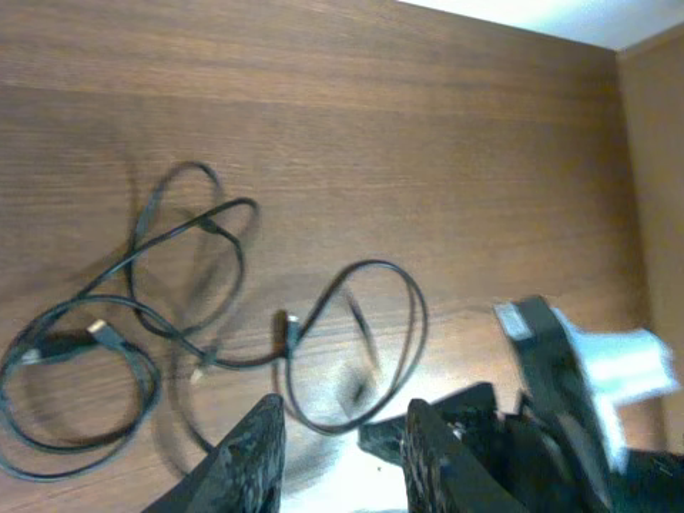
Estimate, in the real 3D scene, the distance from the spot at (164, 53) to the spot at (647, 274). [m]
0.885 m
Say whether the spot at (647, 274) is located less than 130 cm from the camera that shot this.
yes
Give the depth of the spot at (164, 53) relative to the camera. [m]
0.446 m
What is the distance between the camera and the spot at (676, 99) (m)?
0.787 m
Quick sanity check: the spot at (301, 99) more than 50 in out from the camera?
no
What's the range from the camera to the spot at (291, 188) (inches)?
19.7 in
